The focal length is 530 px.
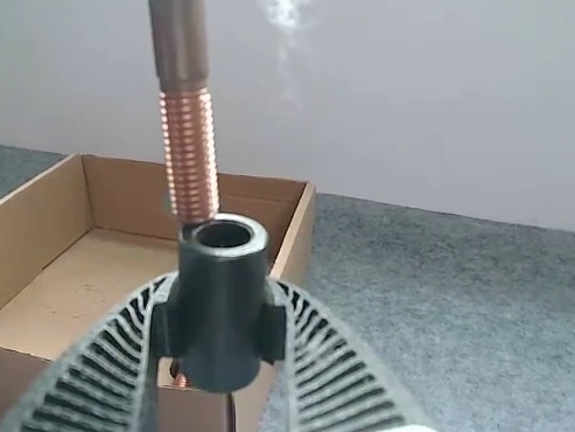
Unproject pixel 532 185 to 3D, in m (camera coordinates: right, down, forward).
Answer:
(0.196, -0.025, 0.435)

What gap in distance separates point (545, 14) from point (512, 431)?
27.4 cm

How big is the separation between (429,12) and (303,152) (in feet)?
0.512

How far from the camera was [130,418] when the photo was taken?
78 mm

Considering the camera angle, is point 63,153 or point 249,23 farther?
point 63,153

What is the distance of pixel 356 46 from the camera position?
415 mm

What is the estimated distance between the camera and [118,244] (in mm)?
410

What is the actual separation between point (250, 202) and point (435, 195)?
0.174 m

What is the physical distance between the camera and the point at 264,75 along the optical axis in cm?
44.6

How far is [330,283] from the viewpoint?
382mm

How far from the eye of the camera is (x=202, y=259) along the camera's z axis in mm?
101

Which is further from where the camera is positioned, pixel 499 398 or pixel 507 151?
pixel 507 151

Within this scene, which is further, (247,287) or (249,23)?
(249,23)

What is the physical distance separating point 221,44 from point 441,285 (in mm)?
260

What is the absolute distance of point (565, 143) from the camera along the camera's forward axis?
41.2 centimetres

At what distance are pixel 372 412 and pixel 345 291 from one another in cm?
29.7

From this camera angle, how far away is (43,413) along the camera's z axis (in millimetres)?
78

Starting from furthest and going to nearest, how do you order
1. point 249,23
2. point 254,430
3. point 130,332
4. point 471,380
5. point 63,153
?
1. point 63,153
2. point 249,23
3. point 471,380
4. point 254,430
5. point 130,332

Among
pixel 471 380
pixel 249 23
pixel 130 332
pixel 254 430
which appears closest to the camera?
pixel 130 332

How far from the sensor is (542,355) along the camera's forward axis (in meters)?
0.327

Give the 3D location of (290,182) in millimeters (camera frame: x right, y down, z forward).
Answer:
(2, -23, 371)

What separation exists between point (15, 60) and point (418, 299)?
0.429 m

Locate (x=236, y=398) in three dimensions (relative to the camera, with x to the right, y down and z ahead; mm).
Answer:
(-20, 72, 216)
